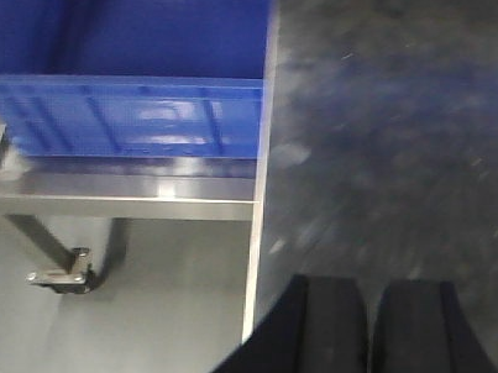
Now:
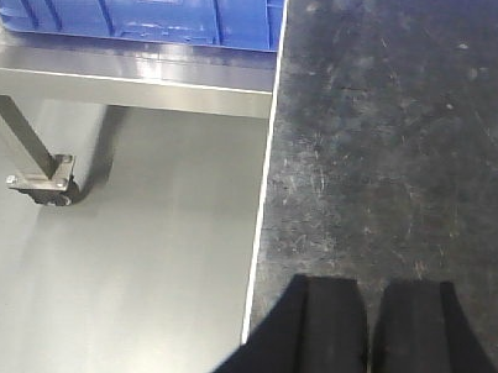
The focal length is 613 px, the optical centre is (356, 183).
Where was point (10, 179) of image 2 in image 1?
[31, 276]
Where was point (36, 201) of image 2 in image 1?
[57, 292]
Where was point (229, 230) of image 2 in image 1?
[240, 307]
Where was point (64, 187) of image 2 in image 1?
[82, 280]
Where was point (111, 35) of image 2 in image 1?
[117, 153]
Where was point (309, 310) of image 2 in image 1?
on the gripper
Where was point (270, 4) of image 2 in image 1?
hidden
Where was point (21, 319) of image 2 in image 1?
out of view
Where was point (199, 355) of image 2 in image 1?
out of view
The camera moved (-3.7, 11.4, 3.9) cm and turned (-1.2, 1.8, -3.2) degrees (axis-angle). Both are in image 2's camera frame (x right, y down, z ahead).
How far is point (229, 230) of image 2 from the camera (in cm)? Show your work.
Same point in image 1: (240, 307)
Lens distortion: small
Without the rotation = (240, 307) rotated by (1.2, -1.8, 3.2) degrees = (214, 287)
Shift in y = 287 - 230 = 57 px
Pixels from centre = 287 - 183 = 104 px
Depth = (focal length × move down - pixels from centre × move ahead) / shift = (613 × 11.4 - 104 × 3.9) / 57 = (6988.2 - 405.6) / 57 = 6582.6 / 57 = 115.5 cm
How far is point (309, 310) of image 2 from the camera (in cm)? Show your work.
Same point in image 1: it moves with the camera, so can't triangulate
Depth by eye ≈ 10.5 cm
